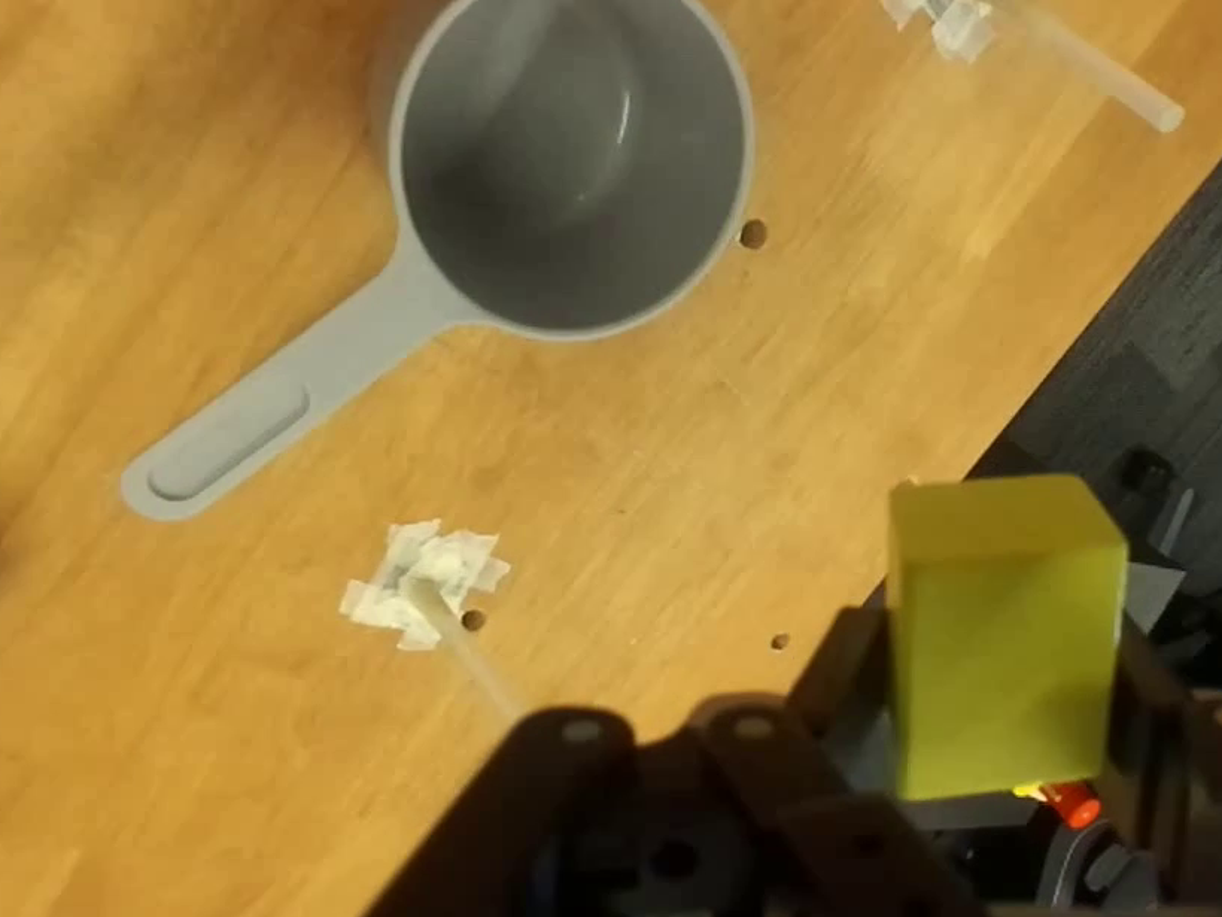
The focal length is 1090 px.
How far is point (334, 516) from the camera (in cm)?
33.0
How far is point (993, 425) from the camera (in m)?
0.441
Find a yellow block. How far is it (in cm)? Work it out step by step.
Location: (1006, 546)
Opposite edges: (1005, 479), (1014, 786)
Size in the image = sqrt((1014 - 1005)^2 + (786 - 479)^2) = 307 px
Real size ≈ 4.1 cm
Distance = focal length * real size / size in the image = 1090 * 4.1 / 307 = 14.6 cm
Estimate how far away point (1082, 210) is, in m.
0.402
